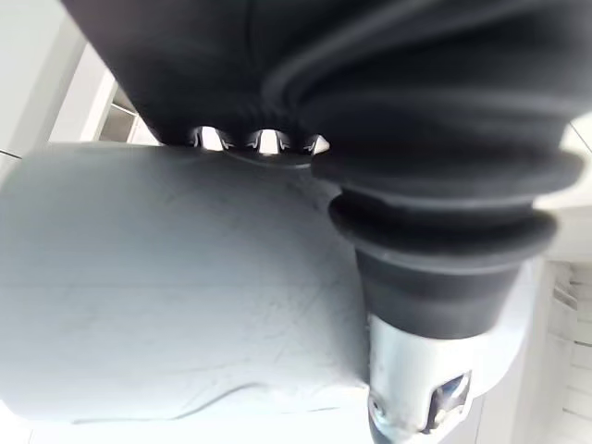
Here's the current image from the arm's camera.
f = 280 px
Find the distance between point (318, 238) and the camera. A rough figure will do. about 79mm
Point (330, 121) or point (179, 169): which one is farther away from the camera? point (179, 169)
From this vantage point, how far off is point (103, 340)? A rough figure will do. about 68mm
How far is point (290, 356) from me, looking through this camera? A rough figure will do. about 74mm
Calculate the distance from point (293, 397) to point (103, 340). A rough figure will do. about 50mm
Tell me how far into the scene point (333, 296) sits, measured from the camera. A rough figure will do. about 77mm
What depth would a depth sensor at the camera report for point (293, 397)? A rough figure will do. about 75mm
